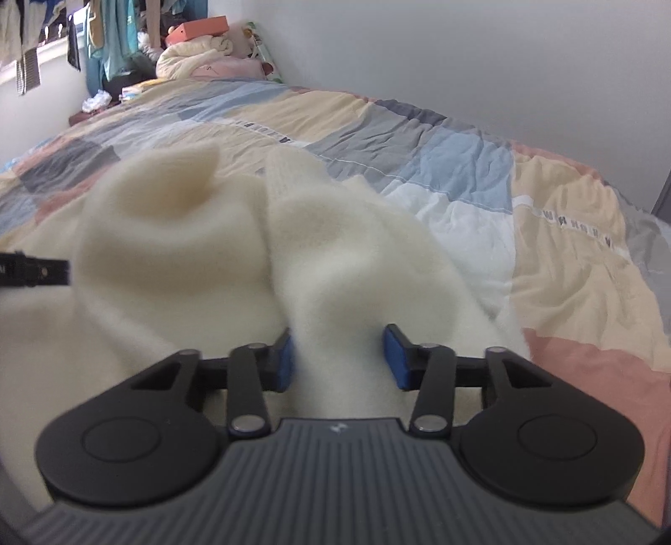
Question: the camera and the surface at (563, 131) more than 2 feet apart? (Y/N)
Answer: Y

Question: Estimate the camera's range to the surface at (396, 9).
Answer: 4.0 feet

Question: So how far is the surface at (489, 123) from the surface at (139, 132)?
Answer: 5.1 feet

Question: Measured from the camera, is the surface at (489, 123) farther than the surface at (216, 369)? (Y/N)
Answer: Y

